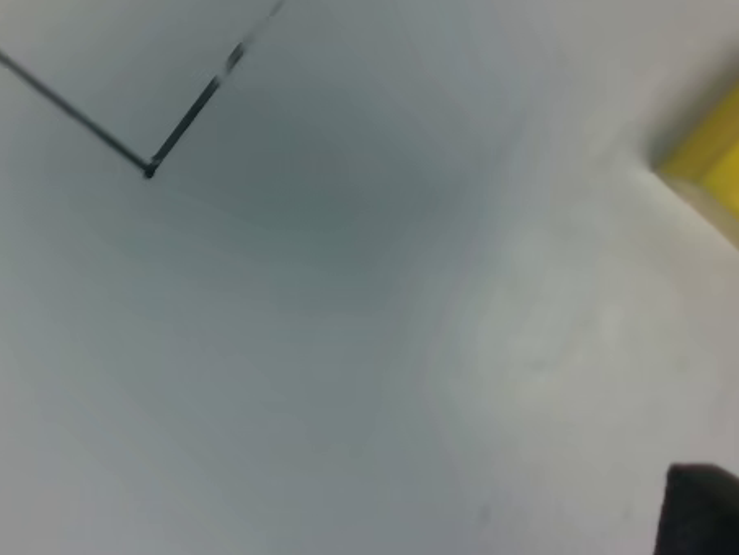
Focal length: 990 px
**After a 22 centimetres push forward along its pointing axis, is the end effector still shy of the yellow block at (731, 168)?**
no

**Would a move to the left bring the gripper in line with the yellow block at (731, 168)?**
no

